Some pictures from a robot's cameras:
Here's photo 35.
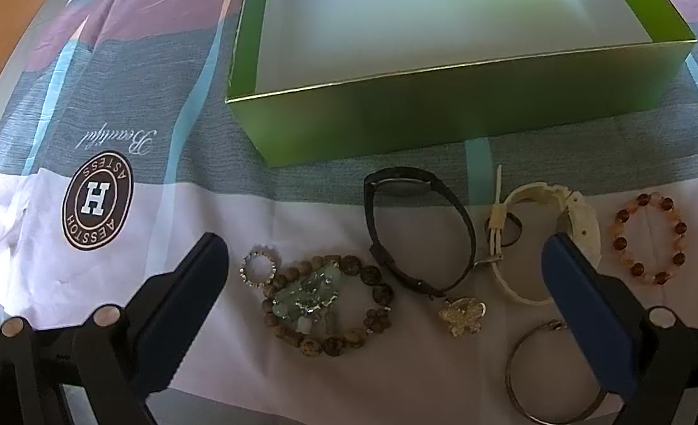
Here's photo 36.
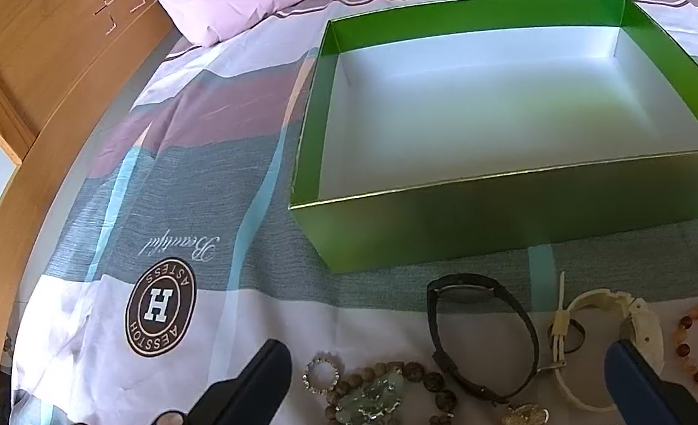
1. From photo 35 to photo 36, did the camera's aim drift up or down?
up
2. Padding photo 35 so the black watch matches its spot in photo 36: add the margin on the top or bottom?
top
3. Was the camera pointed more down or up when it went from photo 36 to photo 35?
down
